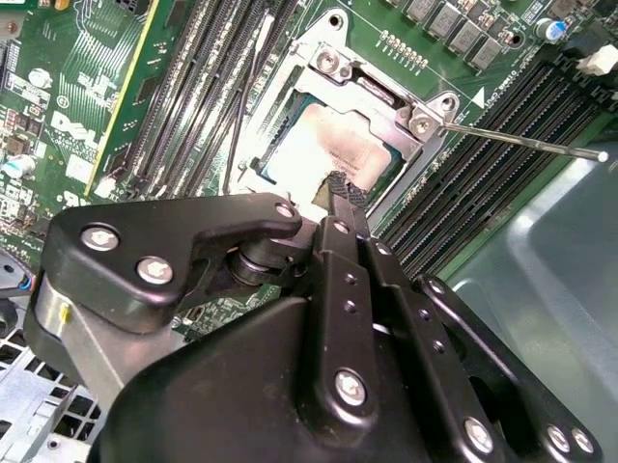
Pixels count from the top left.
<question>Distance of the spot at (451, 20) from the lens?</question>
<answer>13.6 cm</answer>
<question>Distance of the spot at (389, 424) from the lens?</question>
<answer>6.8 cm</answer>
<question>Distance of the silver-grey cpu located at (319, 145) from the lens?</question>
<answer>16.1 cm</answer>
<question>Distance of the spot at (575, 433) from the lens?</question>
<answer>8.2 cm</answer>
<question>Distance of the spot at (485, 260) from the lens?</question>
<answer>18.7 cm</answer>
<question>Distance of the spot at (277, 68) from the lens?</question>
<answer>15.2 cm</answer>
